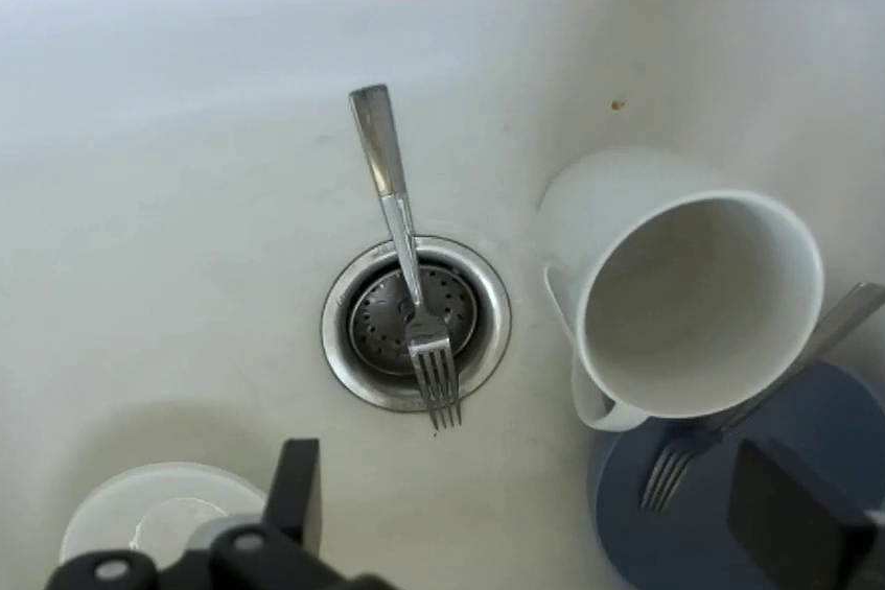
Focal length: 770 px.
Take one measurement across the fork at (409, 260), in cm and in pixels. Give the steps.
Physical size ≈ 20.6 cm
Edge pixels: (369, 87), (448, 427)
Size in the image = sqrt((448 - 369)^2 + (427 - 87)^2) = 349 px
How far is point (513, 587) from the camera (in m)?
0.533
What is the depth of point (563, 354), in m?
0.467
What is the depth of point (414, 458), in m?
0.489
